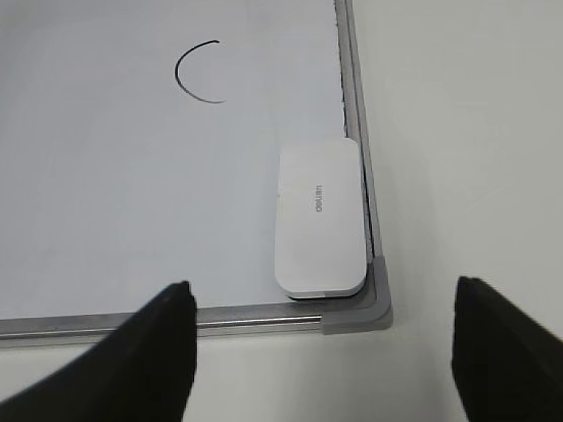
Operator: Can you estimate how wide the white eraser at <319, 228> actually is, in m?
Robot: Approx. 0.060 metres.
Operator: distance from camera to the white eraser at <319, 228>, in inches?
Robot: Approx. 13.5 inches.
